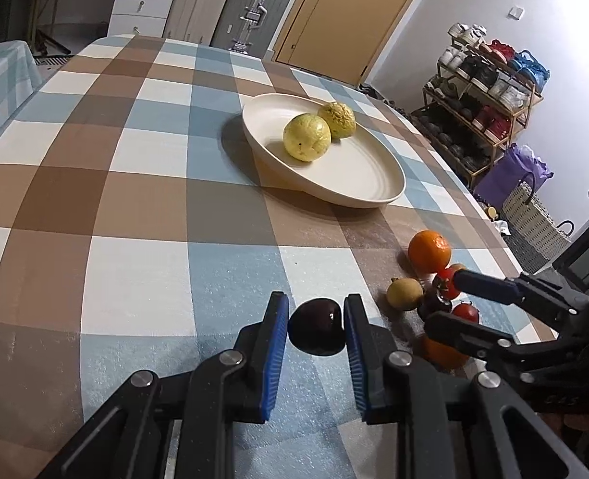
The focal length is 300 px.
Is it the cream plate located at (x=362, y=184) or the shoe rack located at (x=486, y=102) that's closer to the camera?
The closer one is the cream plate.
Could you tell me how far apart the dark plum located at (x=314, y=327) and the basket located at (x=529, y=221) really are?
~138.9 cm
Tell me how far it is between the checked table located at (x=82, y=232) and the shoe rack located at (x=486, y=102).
That's roughly 208.9 cm.
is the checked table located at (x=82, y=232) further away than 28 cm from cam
No.
